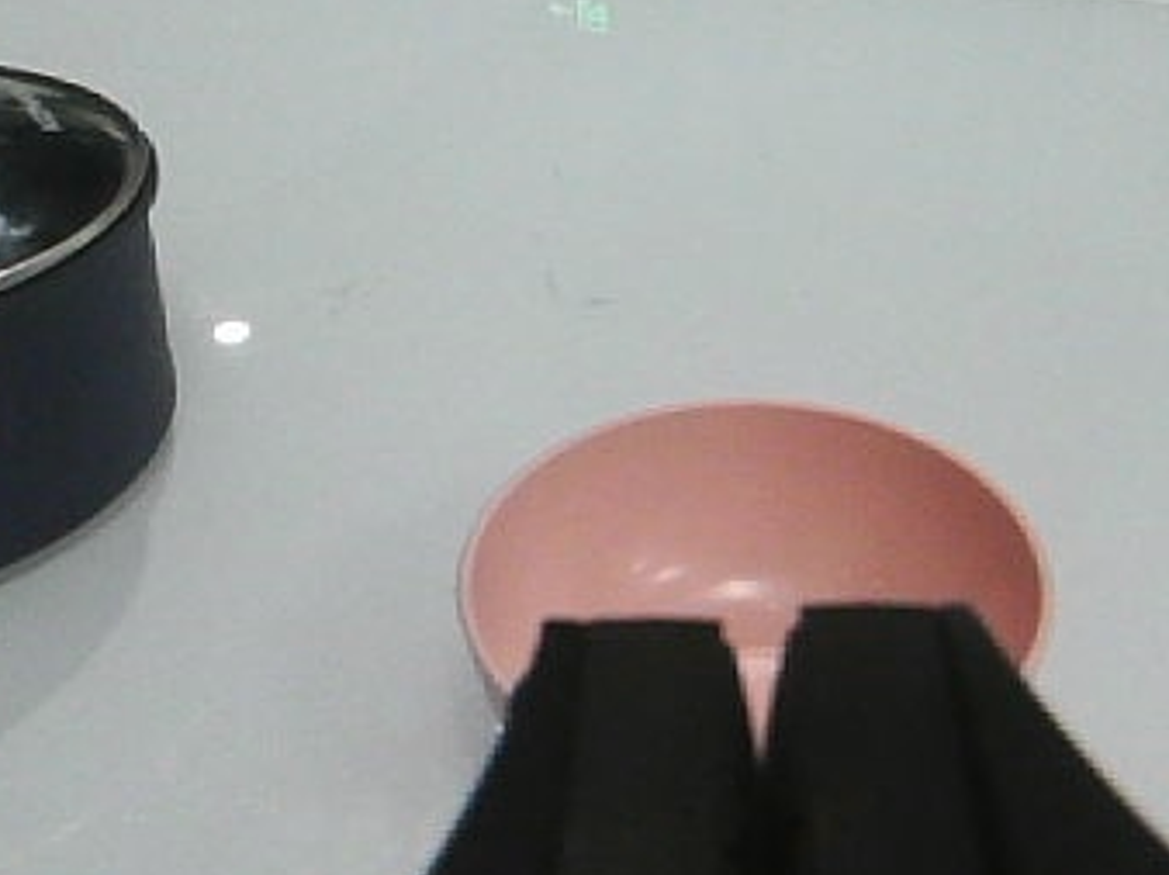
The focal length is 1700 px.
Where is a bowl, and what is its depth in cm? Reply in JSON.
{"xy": [734, 513], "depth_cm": 44.1}
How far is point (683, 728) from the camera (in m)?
0.102
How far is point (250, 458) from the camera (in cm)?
51.5
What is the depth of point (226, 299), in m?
0.596
